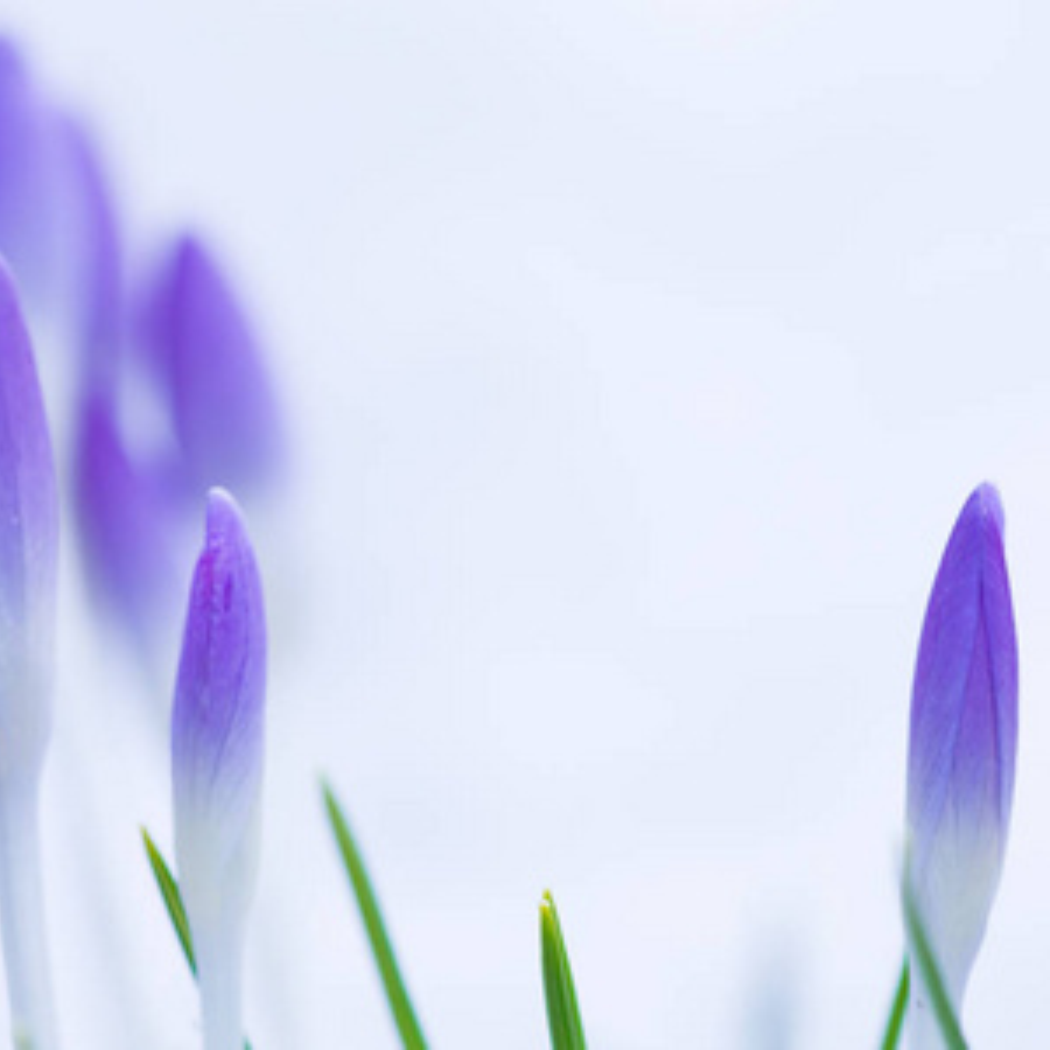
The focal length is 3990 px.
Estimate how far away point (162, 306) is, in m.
0.369
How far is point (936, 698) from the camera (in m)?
0.294
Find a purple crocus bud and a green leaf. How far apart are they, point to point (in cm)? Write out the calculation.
Purple crocus bud: at (127, 533), depth ≈ 36.5 cm
Green leaf: at (169, 897), depth ≈ 33.6 cm
Difference across the image ≈ 3.1 cm
Depth difference = 36.5 - 33.6 = 2.9 cm
Total distance = √(difference across the image² + depth difference²) = √(3.1² + 2.9²) = 4.2 cm
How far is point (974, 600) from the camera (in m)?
0.291
